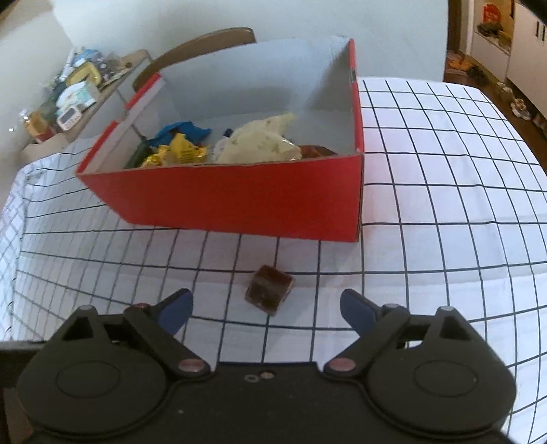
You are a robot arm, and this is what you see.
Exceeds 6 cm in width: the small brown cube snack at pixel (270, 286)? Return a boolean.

false

